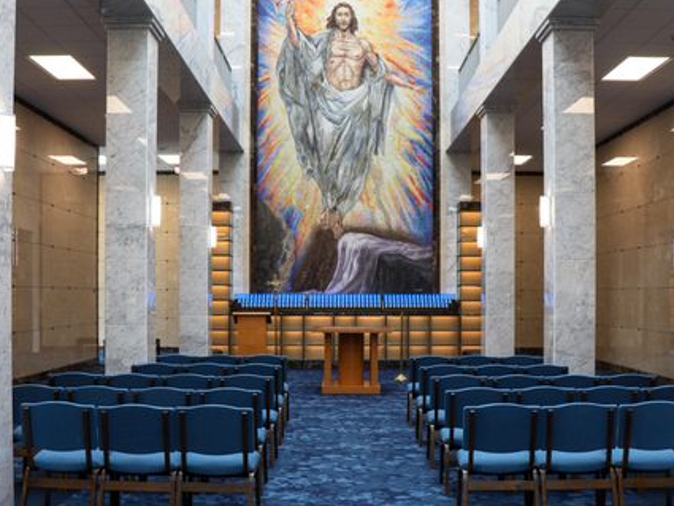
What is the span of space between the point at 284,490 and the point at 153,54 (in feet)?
21.3

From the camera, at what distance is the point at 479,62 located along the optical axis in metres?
17.1

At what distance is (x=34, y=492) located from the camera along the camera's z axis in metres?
7.96

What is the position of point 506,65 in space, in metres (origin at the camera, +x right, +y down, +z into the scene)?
(2.72, -3.00, 14.25)

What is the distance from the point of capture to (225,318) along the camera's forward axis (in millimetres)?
21388

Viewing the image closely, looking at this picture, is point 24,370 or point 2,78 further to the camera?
point 24,370

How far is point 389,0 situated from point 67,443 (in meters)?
17.6

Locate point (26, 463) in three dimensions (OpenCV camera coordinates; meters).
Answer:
(-2.45, 1.66, 7.07)

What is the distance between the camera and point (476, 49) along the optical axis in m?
18.0

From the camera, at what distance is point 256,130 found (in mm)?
22108

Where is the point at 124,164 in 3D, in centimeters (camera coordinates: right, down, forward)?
(-273, -114, 1151)

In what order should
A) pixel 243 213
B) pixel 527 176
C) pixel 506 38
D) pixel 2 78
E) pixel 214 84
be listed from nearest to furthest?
pixel 2 78
pixel 506 38
pixel 214 84
pixel 243 213
pixel 527 176

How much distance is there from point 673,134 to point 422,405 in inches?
398

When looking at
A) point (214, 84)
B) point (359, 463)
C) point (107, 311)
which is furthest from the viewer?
point (214, 84)

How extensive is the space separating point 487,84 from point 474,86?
155 centimetres

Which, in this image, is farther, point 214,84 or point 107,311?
point 214,84

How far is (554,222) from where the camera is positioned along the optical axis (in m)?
11.5

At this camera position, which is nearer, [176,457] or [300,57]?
[176,457]

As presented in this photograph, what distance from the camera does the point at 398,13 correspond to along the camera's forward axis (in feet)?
73.3

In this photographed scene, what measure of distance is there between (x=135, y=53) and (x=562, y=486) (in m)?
7.87

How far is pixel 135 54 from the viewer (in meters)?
11.7

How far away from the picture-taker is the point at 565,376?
9138 mm

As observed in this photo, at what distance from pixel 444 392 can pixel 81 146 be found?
15997 millimetres
